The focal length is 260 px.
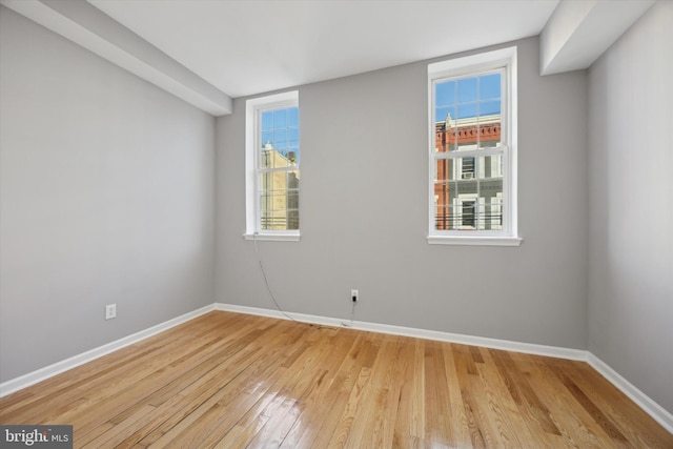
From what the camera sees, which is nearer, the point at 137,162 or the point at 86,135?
the point at 86,135

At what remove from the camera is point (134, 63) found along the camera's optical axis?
2264mm

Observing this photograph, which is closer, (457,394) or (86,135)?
(457,394)

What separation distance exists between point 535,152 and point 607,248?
35.3 inches

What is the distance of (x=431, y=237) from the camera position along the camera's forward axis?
248 cm

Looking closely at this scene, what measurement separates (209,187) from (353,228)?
6.48ft

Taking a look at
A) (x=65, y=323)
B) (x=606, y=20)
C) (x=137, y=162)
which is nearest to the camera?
(x=606, y=20)

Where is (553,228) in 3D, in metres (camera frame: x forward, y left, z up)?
(2.17, -1.83, -0.04)

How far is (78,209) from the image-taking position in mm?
2035

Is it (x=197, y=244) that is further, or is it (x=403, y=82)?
(x=197, y=244)

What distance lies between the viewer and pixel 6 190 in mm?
1670

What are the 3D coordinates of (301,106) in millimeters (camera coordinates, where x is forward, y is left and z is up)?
(2973, 407, 1362)

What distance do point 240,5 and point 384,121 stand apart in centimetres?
152

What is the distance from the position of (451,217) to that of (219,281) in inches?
115

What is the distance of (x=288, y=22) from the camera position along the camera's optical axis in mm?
2049

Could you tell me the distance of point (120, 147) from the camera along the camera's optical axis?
7.64 ft

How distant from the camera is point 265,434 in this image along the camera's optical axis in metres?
1.35

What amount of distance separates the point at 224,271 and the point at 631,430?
12.0 feet

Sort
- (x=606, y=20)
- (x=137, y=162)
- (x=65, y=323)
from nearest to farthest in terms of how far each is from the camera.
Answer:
(x=606, y=20) < (x=65, y=323) < (x=137, y=162)

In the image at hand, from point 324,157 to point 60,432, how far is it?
2.74 meters

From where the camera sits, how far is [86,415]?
1480mm

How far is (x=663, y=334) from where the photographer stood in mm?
1437

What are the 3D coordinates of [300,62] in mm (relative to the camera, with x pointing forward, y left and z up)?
(2555, 361, 1609)
